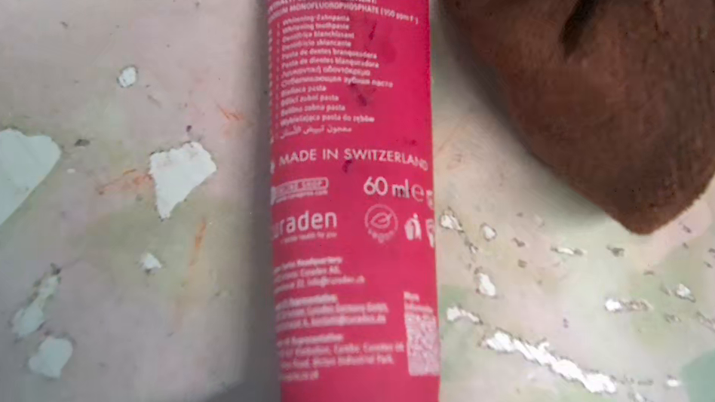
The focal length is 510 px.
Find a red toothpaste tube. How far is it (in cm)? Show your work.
Location: (353, 220)
Edges: (272, 221), (433, 216)
Size in pixels = √((433 − 272)² + (221 − 216)²) = 161 px
True size ≈ 3.2 cm
Distance from the camera = focal length × true size / size in pixels = 510 × 3.2 / 161 = 10.1 cm
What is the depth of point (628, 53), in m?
0.10
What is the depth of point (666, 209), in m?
0.11
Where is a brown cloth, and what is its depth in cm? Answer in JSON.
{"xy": [619, 29], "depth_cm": 10.2}
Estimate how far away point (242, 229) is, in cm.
11.0
